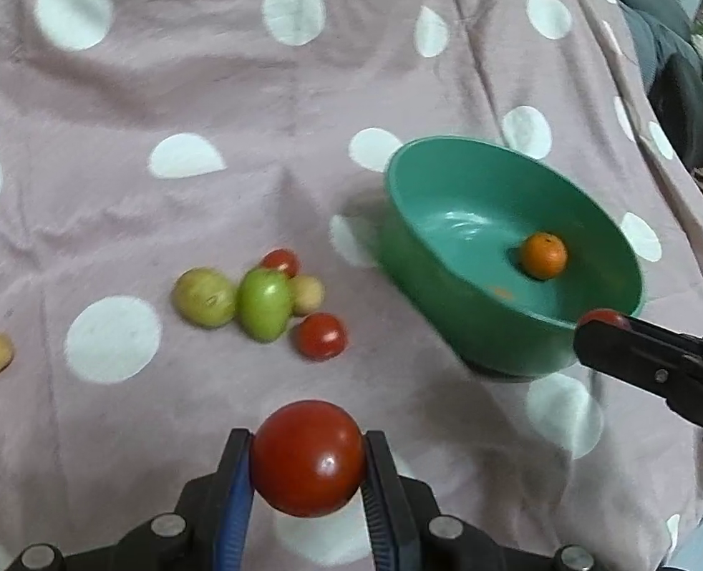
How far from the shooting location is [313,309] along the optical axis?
28.0 centimetres

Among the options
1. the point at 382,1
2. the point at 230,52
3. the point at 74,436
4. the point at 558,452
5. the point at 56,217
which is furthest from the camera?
the point at 382,1

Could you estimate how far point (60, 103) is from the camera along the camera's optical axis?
28.2cm

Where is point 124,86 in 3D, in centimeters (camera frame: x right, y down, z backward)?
(-18.1, -17.1, -30.2)

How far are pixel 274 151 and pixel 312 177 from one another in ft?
0.236

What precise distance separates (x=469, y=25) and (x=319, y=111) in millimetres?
245

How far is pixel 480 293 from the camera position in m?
0.224

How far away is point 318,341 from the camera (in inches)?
10.02

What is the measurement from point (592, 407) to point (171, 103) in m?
0.414

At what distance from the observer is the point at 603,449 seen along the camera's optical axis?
24.6 cm

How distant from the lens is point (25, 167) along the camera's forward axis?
264mm

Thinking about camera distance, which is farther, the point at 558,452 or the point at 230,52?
the point at 230,52

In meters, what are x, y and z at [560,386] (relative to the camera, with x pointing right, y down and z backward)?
(0.150, 0.068, -0.283)

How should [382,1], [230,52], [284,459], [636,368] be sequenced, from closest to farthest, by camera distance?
[284,459]
[636,368]
[230,52]
[382,1]

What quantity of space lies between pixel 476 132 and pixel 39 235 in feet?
1.527

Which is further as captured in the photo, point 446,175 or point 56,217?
point 446,175

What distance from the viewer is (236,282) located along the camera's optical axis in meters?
0.300

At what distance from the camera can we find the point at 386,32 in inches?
17.07

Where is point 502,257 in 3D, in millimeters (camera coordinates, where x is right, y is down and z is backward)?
(133, -27, -372)

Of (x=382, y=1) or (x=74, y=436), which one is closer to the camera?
(x=74, y=436)

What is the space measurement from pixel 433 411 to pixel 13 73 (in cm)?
39.6

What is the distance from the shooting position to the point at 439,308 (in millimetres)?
252

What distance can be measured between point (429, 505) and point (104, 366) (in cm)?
22.9
